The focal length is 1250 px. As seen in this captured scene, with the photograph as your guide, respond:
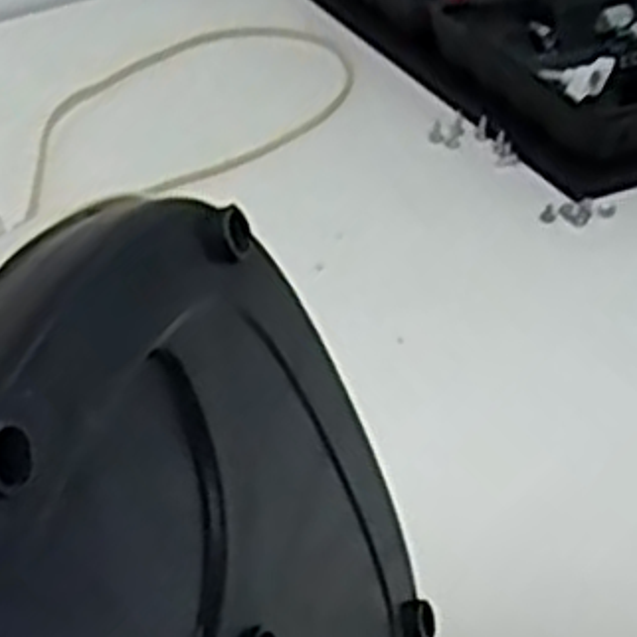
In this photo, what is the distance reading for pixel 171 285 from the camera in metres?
0.260

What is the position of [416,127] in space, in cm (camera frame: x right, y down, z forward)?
(5.3, -10.3, 67.7)

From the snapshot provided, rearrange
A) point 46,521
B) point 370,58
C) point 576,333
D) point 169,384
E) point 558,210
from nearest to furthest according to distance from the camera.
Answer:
point 46,521, point 169,384, point 558,210, point 576,333, point 370,58

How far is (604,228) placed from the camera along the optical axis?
0.608 meters

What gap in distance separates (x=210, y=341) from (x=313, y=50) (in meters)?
0.507

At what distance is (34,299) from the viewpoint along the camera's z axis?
22.5 centimetres

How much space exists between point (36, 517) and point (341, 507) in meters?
0.126

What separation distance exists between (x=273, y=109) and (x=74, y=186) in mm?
126

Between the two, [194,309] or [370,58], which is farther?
[370,58]

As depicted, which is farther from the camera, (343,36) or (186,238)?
(343,36)

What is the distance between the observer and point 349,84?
2.399 feet

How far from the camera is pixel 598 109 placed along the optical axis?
628mm

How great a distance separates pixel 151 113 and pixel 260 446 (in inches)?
16.78

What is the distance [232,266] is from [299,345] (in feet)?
0.126

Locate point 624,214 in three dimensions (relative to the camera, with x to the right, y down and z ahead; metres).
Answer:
(0.148, -0.050, 0.602)

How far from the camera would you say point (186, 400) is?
25.8 cm

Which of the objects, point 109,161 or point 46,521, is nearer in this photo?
point 46,521

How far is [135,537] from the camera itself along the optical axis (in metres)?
0.234

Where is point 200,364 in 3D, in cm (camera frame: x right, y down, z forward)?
(-2.5, 1.0, 26.4)

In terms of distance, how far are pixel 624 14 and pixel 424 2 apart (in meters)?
0.120

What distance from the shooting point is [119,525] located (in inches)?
9.03

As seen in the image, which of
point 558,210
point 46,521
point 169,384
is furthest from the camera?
point 558,210

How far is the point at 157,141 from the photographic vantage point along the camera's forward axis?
66.3 centimetres
